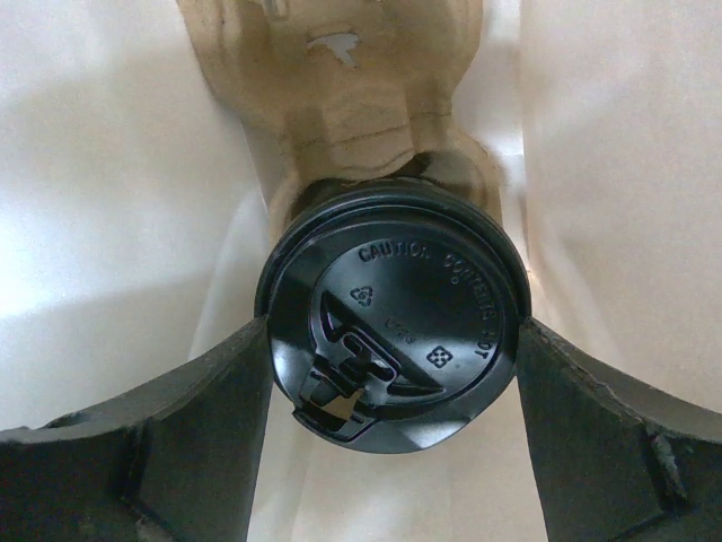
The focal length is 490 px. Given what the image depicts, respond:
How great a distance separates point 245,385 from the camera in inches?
4.57

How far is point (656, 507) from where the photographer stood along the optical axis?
0.207 feet

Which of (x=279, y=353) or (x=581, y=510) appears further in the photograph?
(x=279, y=353)

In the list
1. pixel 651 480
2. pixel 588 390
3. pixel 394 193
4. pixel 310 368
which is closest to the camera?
pixel 651 480

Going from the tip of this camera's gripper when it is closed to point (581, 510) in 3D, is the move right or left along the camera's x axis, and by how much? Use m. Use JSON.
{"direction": "right", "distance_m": 0.032}

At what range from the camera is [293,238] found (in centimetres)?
14.1

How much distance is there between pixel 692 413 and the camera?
0.239 feet

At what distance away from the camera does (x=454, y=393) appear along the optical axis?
0.156 metres

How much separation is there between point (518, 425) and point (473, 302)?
0.109 m

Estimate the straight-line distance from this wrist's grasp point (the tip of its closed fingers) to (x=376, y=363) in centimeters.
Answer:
1.4

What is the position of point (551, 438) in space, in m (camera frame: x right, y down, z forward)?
(0.044, 0.039, 0.109)

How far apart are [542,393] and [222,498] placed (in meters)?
0.075

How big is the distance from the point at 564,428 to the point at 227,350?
7.7cm

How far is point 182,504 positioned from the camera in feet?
0.278

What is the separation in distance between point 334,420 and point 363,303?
0.044 meters

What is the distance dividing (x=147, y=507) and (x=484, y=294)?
99 millimetres

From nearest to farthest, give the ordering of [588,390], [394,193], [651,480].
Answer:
1. [651,480]
2. [588,390]
3. [394,193]

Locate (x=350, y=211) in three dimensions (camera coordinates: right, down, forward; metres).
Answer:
(-0.003, -0.017, 0.138)

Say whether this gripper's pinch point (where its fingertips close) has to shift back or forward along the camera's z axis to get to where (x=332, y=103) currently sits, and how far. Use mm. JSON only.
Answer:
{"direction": "forward", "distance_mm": 34}

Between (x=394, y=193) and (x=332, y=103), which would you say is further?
(x=332, y=103)

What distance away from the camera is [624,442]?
0.072 m

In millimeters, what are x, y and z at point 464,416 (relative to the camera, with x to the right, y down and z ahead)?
(34, 48, 159)

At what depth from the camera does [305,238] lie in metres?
0.141

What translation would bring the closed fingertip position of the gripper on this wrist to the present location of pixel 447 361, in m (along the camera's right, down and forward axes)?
(0.016, 0.011, 0.003)

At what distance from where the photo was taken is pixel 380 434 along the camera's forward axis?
16.3cm

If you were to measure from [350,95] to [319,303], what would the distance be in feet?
0.274

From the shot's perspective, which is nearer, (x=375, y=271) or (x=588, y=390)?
(x=588, y=390)
